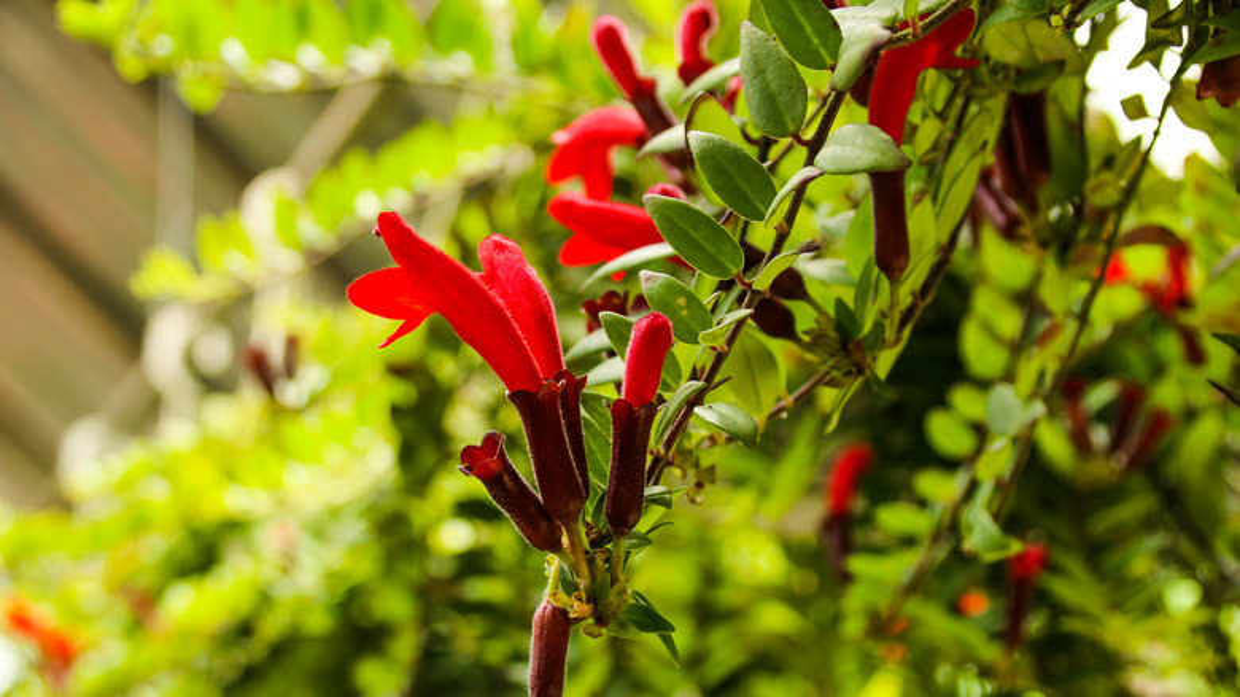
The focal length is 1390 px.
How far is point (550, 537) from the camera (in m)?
0.222
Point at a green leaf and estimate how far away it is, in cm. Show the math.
Position in the image: (771, 85)
Endpoints: (746, 21), (789, 134)
Span in pixels = √((789 − 746)² + (134 − 21)²) = 121 px
Actual span ≈ 2.0 cm
Depth = focal length × actual span ÷ span in pixels = 1390 × 2.0 ÷ 121 = 23.0 cm
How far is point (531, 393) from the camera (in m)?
0.223
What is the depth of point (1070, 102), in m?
0.287
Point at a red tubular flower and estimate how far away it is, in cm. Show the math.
Position in the image: (892, 121)
Endpoints: (876, 264), (953, 16)
Span in pixels = √((953 − 876)² + (264 − 16)²) = 260 px
Actual span ≈ 4.3 cm
Depth = focal length × actual span ÷ span in pixels = 1390 × 4.3 ÷ 260 = 23.0 cm
